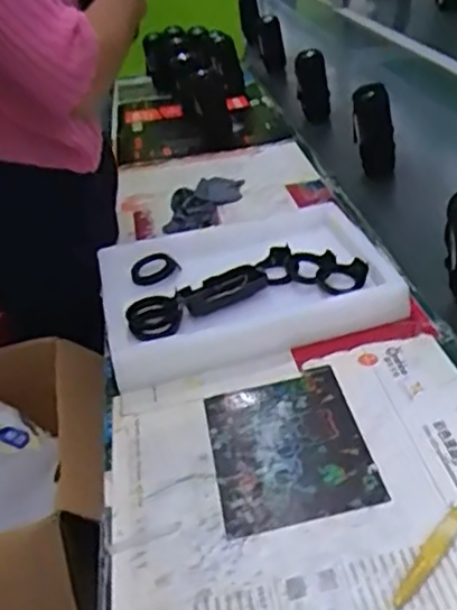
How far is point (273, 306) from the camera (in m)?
0.919
